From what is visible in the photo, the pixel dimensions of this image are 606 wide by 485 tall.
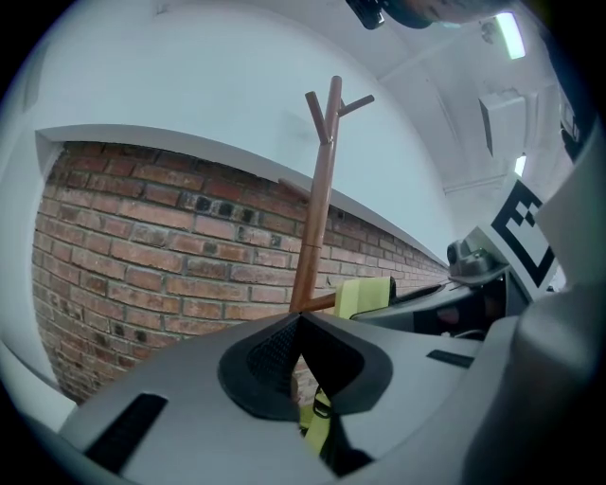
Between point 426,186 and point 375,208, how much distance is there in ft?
3.07

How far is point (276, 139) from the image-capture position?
309mm

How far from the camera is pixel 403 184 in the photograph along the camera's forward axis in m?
0.65

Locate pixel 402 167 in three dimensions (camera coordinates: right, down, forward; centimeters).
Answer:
(59.1, -44.1, 67.2)

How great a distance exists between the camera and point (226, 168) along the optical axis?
383 mm

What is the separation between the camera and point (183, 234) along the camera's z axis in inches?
12.69

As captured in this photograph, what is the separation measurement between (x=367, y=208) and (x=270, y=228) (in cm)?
35.1

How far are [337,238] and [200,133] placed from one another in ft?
1.87

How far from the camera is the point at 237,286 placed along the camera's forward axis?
390 mm

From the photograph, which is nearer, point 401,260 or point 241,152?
point 241,152

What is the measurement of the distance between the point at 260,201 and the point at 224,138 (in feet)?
0.70

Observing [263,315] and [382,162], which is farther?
[382,162]

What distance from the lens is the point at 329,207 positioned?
585mm

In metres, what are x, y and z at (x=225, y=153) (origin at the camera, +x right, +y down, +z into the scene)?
(-0.182, -0.214, 0.288)

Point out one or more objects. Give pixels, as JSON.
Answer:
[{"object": "ceiling lamp", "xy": [508, 33]}, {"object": "white wall", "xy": [190, 85]}]

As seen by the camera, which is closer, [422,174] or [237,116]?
[237,116]

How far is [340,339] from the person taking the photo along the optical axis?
66mm

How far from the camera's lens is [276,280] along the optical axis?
0.45 m
